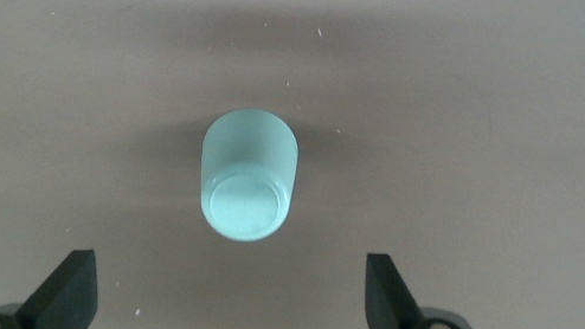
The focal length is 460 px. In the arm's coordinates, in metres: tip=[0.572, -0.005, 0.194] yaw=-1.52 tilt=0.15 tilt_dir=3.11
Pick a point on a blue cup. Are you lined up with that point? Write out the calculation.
Blue cup: pixel (248, 144)
Going straight down, the gripper lands at: (252, 106)
Error right in the picture: about -0.002 m
Error up in the picture: about -0.012 m
Picture right, in the arm's axes = (cos(yaw), sin(yaw)) = (cos(-1.52), sin(-1.52)) = (0.051, -0.999)
Picture up, in the arm's axes = (-sin(yaw), cos(yaw)) = (0.999, 0.051)
Move = error right * picture right + error up * picture up = -0.002 * (0.051, -0.999) + (-0.012) * (0.999, 0.051) = (-0.012, 0.001) m
Goal = tip + move = (0.572, -0.005) + (-0.012, 0.001) = (0.560, -0.004) m
Length of the move = sqrt((-0.012)^2 + 0.001^2) = 0.012 m
Lined up (within 0.02 m)? 0.012 < 0.02, so yes
